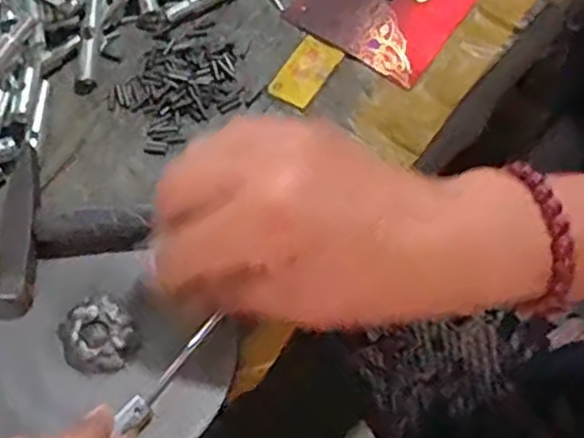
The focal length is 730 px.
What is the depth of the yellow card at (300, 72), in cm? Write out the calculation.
Endpoints: (327, 44), (283, 103)
Actual size ≈ 4.1 cm
Apparent size = sqrt((327 - 283)^2 + (103 - 44)^2) = 74 px
Depth = focal length * actual size / apparent size = 730 * 4.1 / 74 = 40.4 cm
